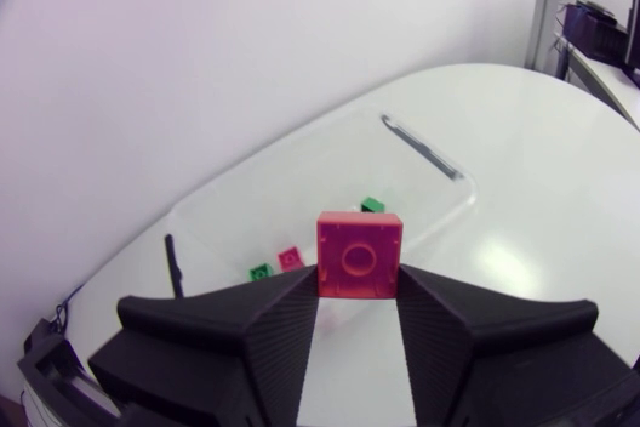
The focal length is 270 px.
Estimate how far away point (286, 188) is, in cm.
33.0
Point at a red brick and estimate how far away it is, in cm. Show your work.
Location: (359, 252)
Endpoints: (359, 212), (359, 297)
Span in the image = 297 - 212 = 85 px
Actual span ≈ 3.3 cm
Distance from the camera = focal length * actual span / span in the image = 270 * 3.3 / 85 = 10.5 cm
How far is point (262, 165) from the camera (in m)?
0.294
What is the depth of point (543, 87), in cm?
61.4
